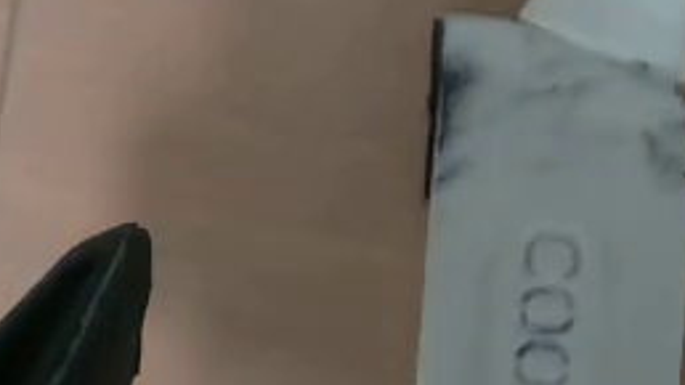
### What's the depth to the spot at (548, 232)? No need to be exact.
138 millimeters

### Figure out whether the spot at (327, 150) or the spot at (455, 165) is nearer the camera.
The spot at (455, 165)

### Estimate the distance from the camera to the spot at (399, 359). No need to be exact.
157 millimeters

